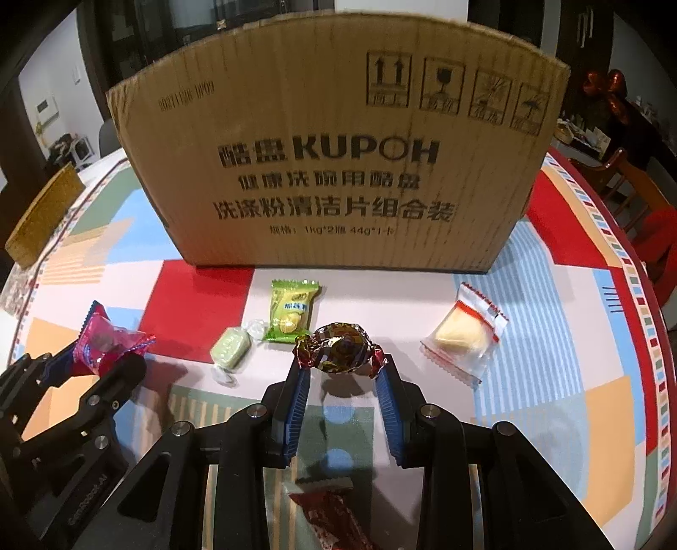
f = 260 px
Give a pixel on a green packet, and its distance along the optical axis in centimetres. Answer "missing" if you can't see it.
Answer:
x=292, y=310, 15.1 cm
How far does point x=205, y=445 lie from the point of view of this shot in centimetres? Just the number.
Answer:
6.3
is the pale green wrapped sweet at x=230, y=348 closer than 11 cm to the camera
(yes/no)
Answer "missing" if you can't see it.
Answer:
No.
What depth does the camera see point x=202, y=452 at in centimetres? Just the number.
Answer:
6.2
